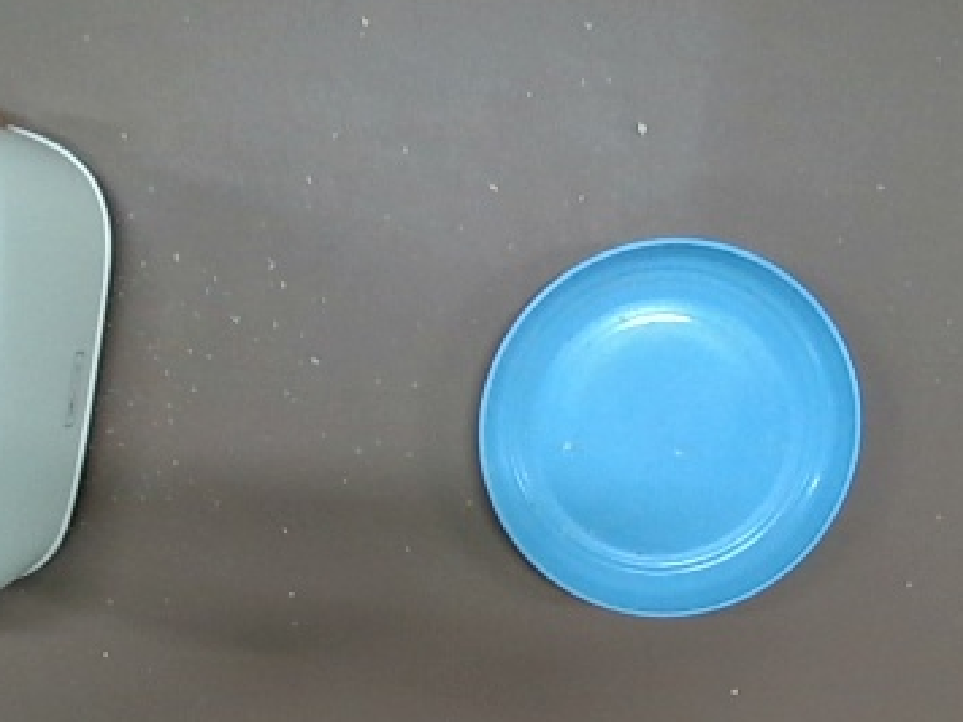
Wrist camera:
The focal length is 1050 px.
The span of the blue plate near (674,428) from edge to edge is 20cm.
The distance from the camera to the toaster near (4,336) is 42cm.
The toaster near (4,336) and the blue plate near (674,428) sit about 33cm from each other.
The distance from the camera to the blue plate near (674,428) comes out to 56cm.
